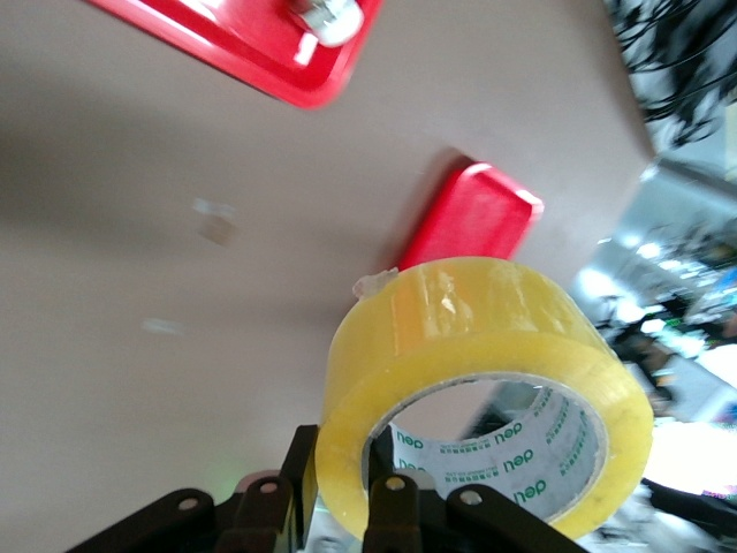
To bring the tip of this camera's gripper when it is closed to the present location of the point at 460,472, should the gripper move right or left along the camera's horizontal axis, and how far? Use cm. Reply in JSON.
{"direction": "right", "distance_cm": 5.0}

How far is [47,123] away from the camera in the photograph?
0.307 metres

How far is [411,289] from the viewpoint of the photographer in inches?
6.04

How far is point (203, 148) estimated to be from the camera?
0.385 meters

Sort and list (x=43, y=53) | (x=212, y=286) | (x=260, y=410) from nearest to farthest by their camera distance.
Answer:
(x=43, y=53) → (x=212, y=286) → (x=260, y=410)

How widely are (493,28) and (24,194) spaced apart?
1.644ft

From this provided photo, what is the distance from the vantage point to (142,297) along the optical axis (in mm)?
427

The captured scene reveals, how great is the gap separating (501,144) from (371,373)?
1.967 ft

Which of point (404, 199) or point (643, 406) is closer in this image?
point (643, 406)

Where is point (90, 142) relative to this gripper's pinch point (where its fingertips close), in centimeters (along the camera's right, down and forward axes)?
(-19.9, -16.6, 16.4)

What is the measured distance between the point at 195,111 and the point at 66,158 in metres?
0.101

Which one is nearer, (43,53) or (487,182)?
(43,53)

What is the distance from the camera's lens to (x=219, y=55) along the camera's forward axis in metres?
0.346

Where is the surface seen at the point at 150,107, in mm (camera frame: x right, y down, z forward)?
(-171, -134, 341)

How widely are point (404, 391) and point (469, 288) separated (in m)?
0.039

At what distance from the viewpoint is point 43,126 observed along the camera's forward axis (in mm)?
306

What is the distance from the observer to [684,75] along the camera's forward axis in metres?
0.813

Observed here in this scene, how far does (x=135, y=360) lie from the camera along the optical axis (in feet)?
1.503

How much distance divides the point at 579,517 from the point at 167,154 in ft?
1.227

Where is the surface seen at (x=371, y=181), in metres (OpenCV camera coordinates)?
(-0.001, -0.120, 0.534)

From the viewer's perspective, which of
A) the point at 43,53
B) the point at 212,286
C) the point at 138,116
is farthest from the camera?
the point at 212,286

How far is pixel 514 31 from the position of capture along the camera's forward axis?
1.777 ft

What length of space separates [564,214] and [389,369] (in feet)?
3.005

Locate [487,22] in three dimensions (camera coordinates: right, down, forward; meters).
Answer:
(0.134, -0.299, 0.512)

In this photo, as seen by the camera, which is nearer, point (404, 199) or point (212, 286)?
point (212, 286)

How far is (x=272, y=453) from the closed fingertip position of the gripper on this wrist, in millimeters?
614

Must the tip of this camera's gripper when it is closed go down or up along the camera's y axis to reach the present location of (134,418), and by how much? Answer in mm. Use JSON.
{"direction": "down", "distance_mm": 91}
